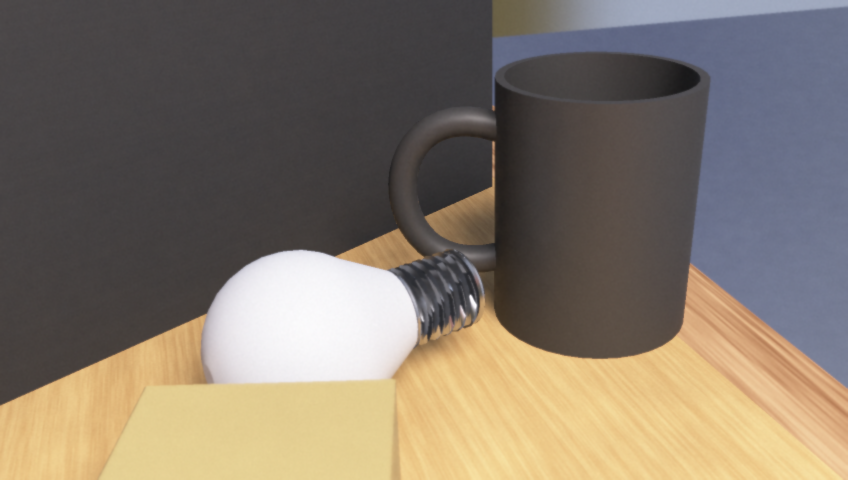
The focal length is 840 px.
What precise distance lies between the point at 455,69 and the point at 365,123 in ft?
0.187

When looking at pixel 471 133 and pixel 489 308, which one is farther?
pixel 489 308

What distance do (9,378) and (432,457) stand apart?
0.450ft

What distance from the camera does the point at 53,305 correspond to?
0.878 ft

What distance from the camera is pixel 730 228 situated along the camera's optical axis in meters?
2.442

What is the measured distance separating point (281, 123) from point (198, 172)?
3.8 cm

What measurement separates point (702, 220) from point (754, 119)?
1.098 m

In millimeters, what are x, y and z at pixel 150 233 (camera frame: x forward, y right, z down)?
(286, -93, -2)

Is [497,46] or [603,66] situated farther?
[497,46]

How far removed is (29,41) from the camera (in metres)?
0.240

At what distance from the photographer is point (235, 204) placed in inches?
12.15

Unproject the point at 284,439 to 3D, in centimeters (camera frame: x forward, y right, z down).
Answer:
(15.9, -2.7, 3.8)

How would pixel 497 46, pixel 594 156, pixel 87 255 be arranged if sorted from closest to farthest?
pixel 594 156
pixel 87 255
pixel 497 46

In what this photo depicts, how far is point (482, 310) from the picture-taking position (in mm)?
260

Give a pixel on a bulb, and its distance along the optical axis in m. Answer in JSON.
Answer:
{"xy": [333, 316], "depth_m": 0.217}

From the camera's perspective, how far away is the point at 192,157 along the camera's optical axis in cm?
29.0

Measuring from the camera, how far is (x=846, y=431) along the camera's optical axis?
239 mm

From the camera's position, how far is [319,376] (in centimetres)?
21.4
